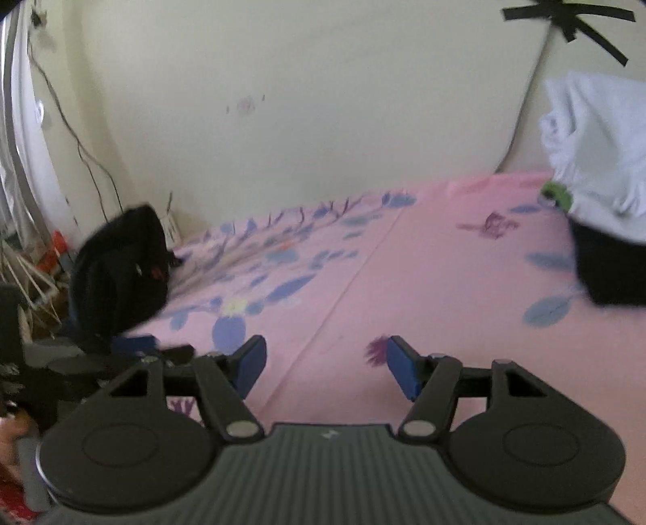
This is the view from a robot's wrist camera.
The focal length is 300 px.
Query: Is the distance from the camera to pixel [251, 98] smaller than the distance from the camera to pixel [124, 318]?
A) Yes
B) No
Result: B)
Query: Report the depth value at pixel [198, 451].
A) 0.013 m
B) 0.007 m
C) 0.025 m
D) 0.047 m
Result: D)
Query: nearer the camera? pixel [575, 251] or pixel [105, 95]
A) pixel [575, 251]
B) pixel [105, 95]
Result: A)
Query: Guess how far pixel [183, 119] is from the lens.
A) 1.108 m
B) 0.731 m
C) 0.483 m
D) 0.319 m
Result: C)
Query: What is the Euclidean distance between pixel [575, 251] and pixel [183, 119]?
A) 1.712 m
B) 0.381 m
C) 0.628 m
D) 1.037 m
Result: C)
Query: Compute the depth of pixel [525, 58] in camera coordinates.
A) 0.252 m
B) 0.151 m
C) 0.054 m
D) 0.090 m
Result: A)
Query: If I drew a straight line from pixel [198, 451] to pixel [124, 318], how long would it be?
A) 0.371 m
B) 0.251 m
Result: A)
